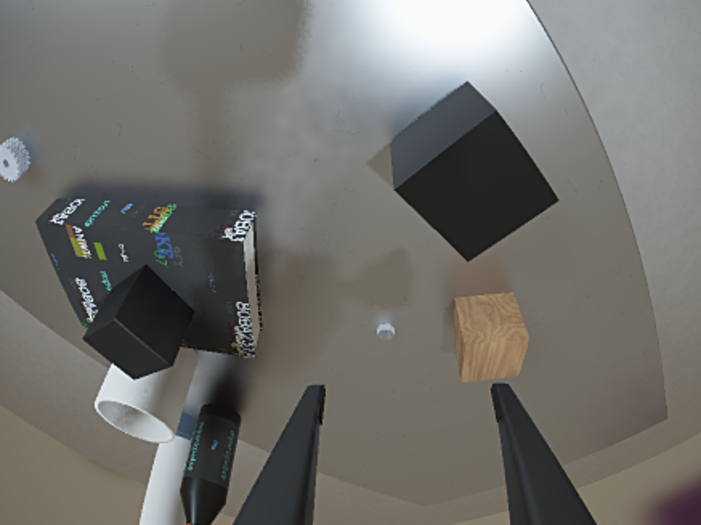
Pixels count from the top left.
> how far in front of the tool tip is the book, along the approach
10.2 cm
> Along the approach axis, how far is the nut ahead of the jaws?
13.4 cm
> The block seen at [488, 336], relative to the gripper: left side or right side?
right
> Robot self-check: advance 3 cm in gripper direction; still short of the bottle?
yes
